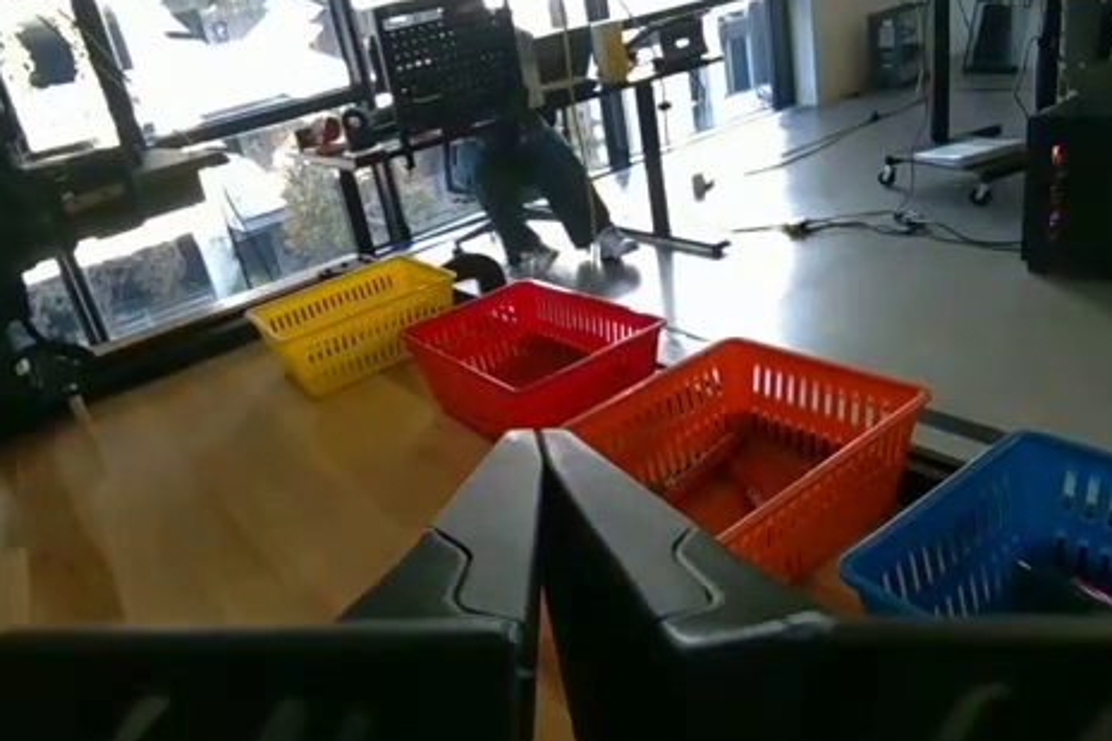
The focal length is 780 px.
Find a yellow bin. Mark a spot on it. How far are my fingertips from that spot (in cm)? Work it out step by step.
Where the fingertips would meet: at (546, 460), depth ≈ 10.9 cm
Yellow bin: at (331, 328), depth ≈ 58.5 cm
Ahead = object depth − fingertip depth = 58.5 − 10.9 = 47.6 cm
Right of the fingertips ≈ -11.6 cm
Down from the fingertips ≈ -1.8 cm
Total distance = √(ahead² + right² + down²) = √(47.6² + (-11.6)² + (-1.8)²) = 49.0 cm
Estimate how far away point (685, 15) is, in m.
2.910
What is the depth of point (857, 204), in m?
3.367
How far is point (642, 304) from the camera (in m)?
2.867
